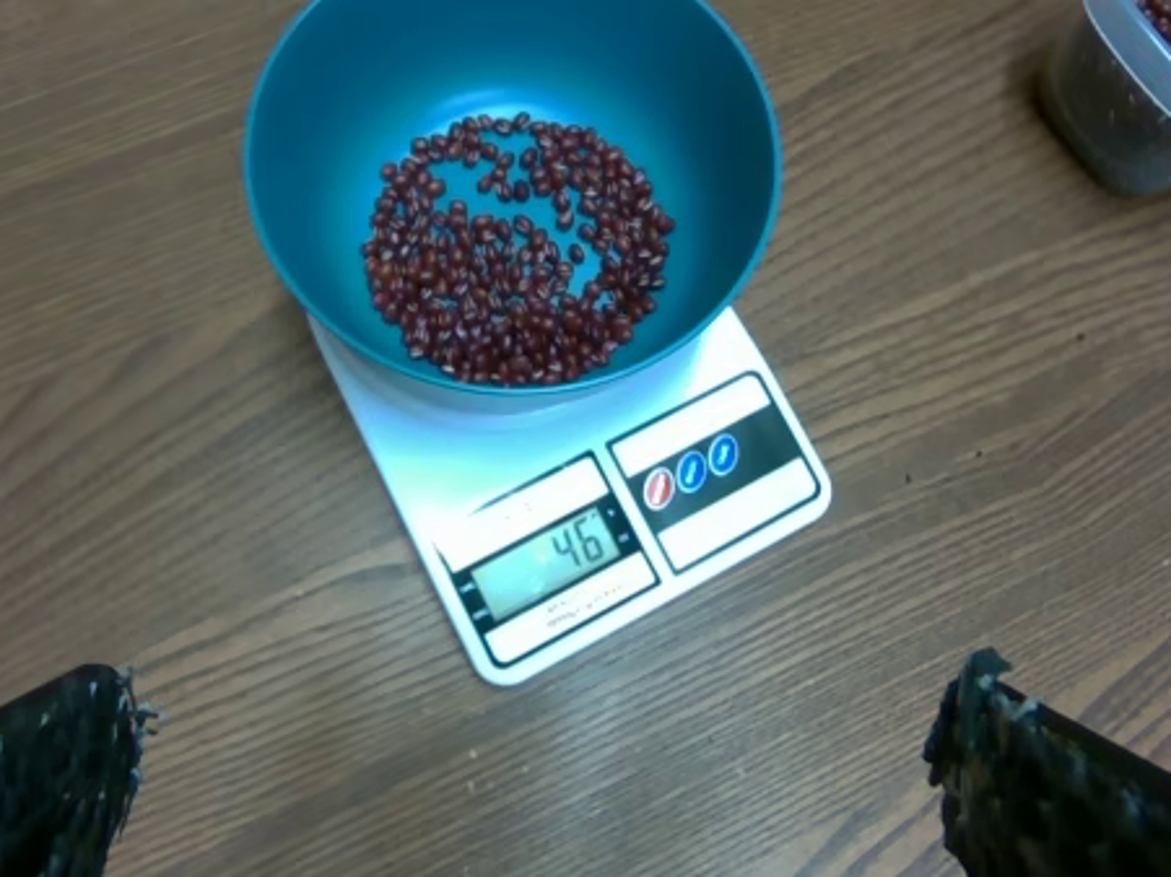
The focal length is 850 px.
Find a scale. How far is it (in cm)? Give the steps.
Position in the image: (455, 478)
Edges: (400, 510), (748, 336)
Size in the image = sqrt((748 - 400)**2 + (510 - 336)**2) = 389 px
Actual size ~ 15.2 cm
Distance = focal length * actual size / size in the image = 850 * 15.2 / 389 = 33.2 cm
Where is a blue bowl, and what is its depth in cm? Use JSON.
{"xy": [325, 128], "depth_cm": 30.1}
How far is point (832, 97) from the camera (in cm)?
40.2
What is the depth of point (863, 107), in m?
0.401
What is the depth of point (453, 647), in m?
0.319
